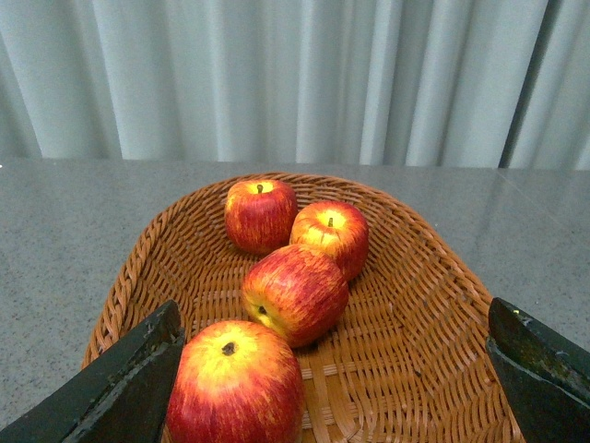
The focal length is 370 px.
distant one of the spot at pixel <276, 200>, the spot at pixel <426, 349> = the spot at pixel <276, 200>
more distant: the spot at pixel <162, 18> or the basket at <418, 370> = the spot at pixel <162, 18>
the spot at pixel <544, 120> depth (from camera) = 59.6 centimeters
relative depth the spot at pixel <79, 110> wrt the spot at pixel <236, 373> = 44.9 centimeters
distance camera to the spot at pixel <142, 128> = 60.8 centimeters
